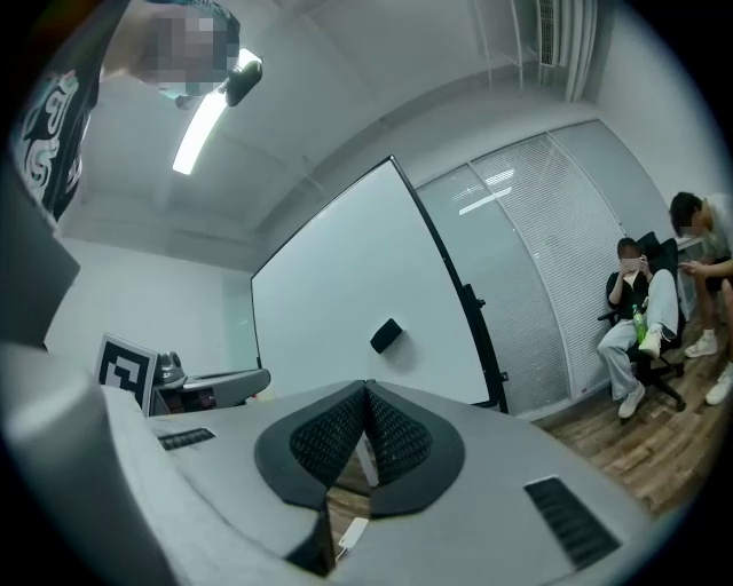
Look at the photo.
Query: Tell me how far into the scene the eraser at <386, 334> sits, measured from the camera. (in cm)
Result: 49.0 cm.
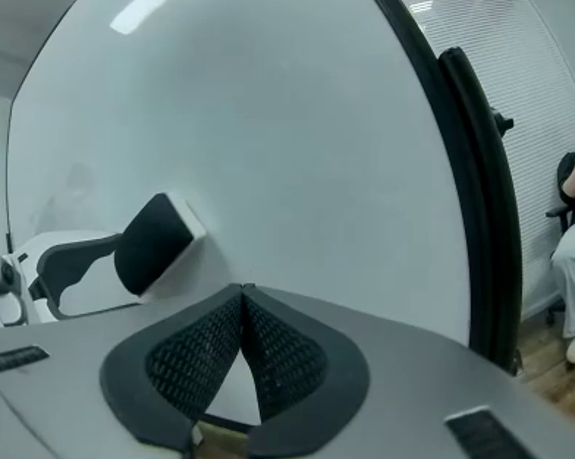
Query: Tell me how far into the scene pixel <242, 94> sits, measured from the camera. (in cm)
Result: 15.8 cm.
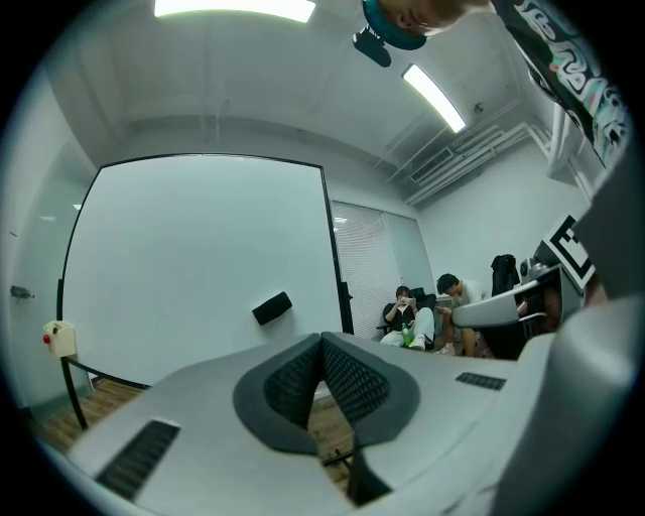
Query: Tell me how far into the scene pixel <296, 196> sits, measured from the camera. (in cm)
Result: 58.8 cm.
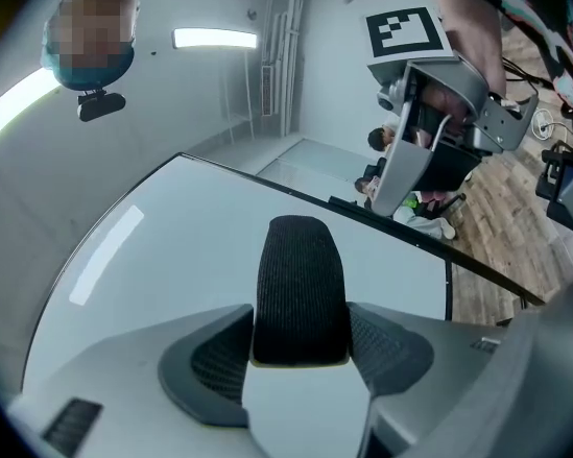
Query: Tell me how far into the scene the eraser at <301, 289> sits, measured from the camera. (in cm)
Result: 10.3 cm.
